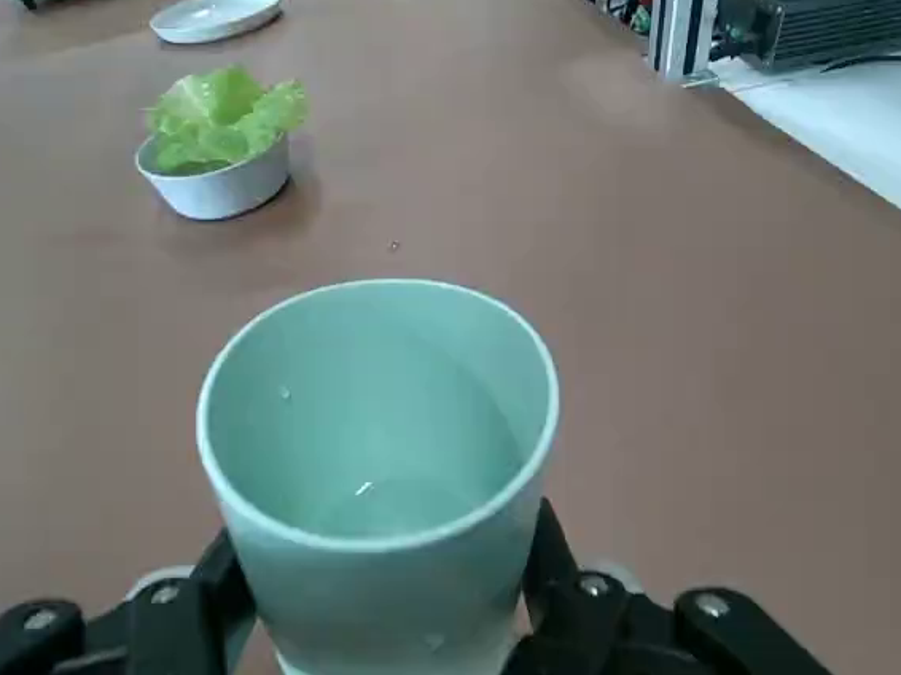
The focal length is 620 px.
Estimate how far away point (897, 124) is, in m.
0.461
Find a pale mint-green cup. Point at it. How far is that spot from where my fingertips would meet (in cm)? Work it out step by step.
Where the fingertips would meet: at (399, 516), depth ≈ 15.6 cm
Pale mint-green cup: at (379, 416), depth ≈ 16.2 cm
Forward = object depth - fingertip depth = 16.2 - 15.6 = 0.6 cm
Right of the fingertips ≈ -0.6 cm
Down from the fingertips ≈ -2.4 cm
Total distance = √(forward² + right² + down²) = √(0.6² + (-0.6)² + (-2.4)²) = 2.5 cm
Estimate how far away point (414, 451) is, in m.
0.166
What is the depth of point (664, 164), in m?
0.455
